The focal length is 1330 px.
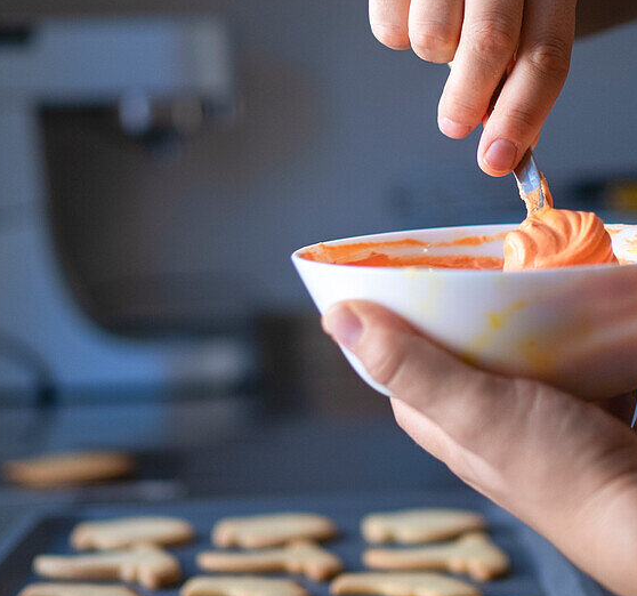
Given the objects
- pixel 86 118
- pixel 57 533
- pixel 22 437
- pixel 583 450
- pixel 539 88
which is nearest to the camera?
pixel 583 450

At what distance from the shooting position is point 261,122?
6.93 feet

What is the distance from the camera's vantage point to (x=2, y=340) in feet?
6.11

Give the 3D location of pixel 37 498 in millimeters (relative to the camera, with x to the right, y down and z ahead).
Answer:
(-278, 198, 1305)

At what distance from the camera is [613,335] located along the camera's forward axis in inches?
23.5

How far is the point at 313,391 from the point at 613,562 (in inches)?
55.9

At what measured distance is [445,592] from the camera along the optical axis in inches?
34.6

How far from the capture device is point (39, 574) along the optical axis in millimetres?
990

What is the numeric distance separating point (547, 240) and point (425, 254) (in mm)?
104

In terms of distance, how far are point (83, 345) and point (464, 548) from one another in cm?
98

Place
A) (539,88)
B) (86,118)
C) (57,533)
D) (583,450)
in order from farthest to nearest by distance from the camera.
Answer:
(86,118), (57,533), (539,88), (583,450)

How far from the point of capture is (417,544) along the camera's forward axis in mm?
1052

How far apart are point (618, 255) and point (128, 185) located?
1.44 m

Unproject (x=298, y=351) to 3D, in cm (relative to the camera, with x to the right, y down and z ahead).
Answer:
(-3, 8, 211)

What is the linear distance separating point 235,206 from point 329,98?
0.23 meters

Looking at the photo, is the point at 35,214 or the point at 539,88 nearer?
the point at 539,88

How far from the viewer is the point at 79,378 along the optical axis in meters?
1.85

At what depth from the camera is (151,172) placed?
2109 mm

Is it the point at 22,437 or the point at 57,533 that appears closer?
the point at 57,533

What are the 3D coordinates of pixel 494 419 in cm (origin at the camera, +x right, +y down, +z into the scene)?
(7, 5, 56)

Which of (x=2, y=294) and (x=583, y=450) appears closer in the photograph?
(x=583, y=450)

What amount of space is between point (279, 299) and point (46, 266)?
424 mm

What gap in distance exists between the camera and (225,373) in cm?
184
